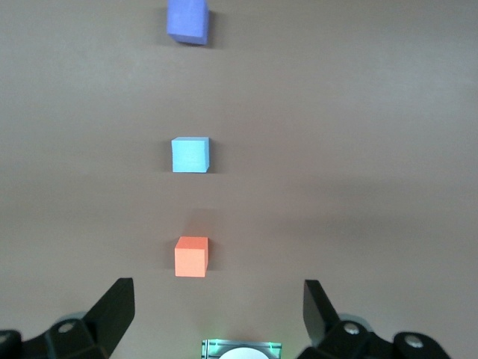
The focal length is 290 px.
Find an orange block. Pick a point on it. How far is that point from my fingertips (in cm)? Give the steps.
Where the fingertips would meet: at (221, 286), depth ≈ 16.4 cm
Orange block: at (191, 256), depth ≈ 58.1 cm
Forward = object depth - fingertip depth = 58.1 - 16.4 = 41.7 cm
Right of the fingertips ≈ -8.8 cm
Down from the fingertips ≈ 9.3 cm
Total distance = √(forward² + right² + down²) = √(41.7² + (-8.8)² + 9.3²) = 43.6 cm
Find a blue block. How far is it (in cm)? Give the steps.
Pixel: (190, 154)
Edge pixels: (190, 137), (190, 172)
Span in pixels = 172 - 137 = 35 px
Actual span ≈ 6.4 cm
Distance from the camera = focal length × actual span / span in pixels = 290 × 6.4 / 35 = 53.0 cm
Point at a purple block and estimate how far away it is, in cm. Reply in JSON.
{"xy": [187, 22], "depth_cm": 47.3}
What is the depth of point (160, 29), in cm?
52.7
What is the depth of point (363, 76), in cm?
54.9
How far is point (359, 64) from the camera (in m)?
0.544
